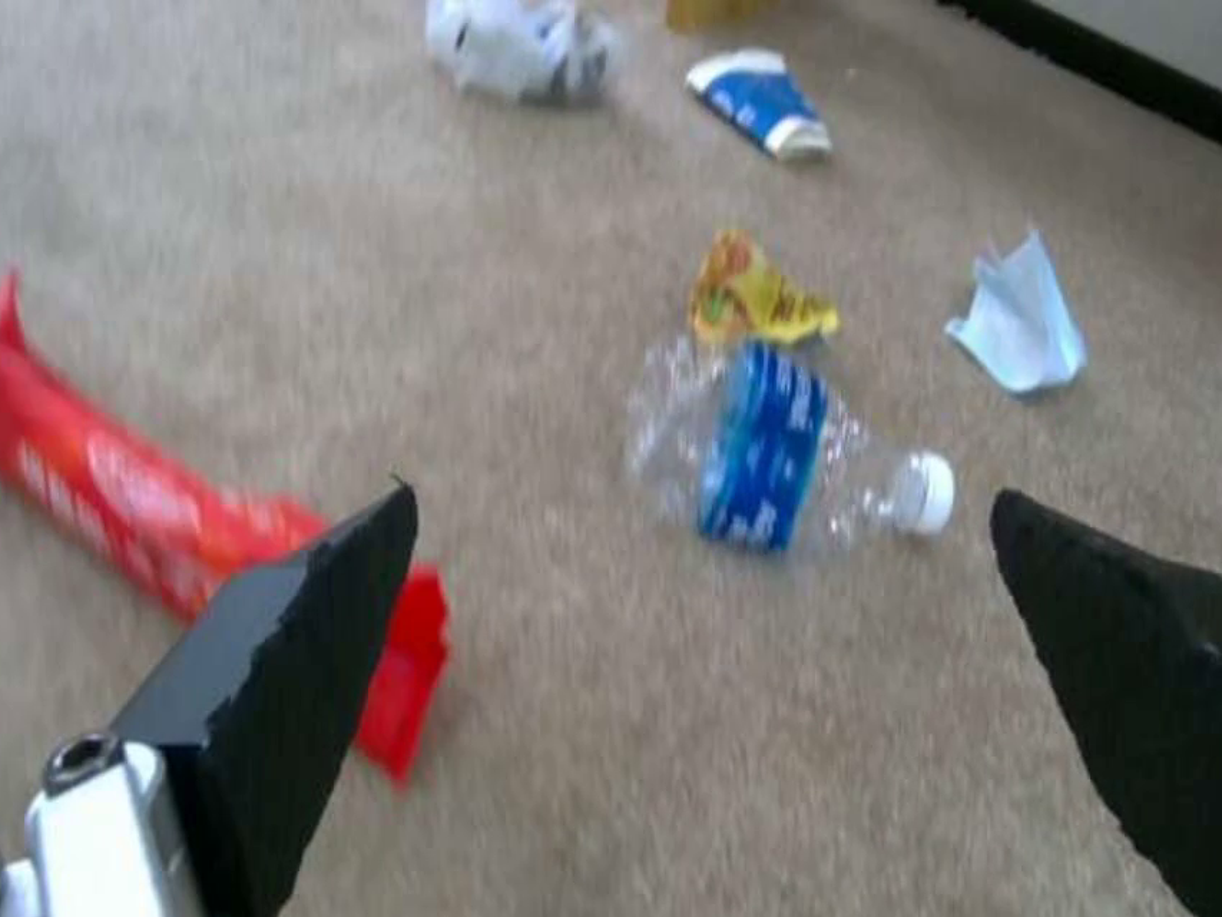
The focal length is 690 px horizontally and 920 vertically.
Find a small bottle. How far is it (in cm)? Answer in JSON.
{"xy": [781, 453], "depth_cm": 31.5}
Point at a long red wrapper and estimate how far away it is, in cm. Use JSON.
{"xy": [143, 496], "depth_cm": 23.6}
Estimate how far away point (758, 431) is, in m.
0.313
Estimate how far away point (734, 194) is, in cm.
55.6
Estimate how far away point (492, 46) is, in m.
0.519
